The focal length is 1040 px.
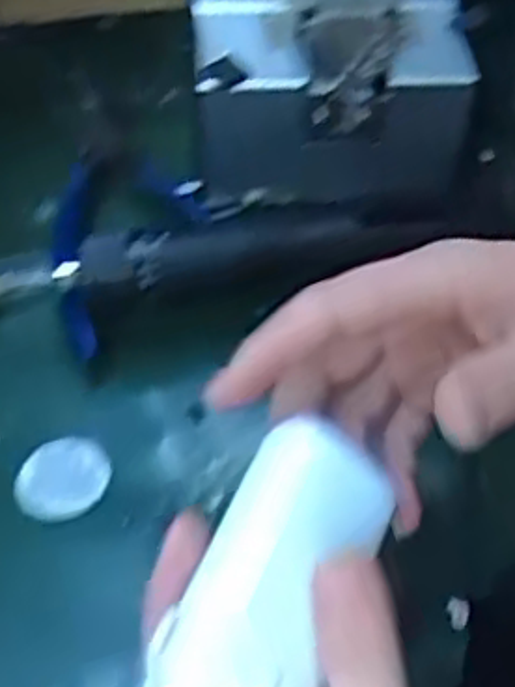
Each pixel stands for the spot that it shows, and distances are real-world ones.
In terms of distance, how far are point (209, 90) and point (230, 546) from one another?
0.225m

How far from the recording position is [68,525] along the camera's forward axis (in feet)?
1.350

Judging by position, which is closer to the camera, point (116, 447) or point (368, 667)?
point (368, 667)

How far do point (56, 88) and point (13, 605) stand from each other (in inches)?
10.59

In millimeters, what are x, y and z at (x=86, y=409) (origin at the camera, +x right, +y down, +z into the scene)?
(-72, 28, 448)

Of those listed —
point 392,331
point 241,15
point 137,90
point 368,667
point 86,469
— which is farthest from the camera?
point 137,90

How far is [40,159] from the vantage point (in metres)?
0.521

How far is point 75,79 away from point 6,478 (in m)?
0.224

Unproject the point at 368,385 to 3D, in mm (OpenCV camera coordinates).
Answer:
(37, 14, 345)

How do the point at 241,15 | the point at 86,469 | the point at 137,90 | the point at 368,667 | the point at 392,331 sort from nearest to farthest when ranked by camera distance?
the point at 368,667, the point at 392,331, the point at 86,469, the point at 241,15, the point at 137,90

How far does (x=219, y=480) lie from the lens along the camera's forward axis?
0.421m

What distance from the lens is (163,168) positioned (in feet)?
1.693

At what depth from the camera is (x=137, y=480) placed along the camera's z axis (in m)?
0.422

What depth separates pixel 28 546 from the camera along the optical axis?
0.405 meters

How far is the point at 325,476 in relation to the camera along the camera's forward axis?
11.95 inches

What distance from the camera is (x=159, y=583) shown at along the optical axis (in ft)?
0.944

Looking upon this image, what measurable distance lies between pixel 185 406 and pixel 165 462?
0.033 m

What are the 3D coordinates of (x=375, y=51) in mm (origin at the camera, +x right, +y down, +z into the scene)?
(52, -129, 453)

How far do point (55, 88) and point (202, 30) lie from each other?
0.102 m

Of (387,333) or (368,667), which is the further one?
(387,333)

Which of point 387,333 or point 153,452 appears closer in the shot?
point 387,333

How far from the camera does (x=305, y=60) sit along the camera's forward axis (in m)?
0.444

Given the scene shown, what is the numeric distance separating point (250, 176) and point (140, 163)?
0.194ft
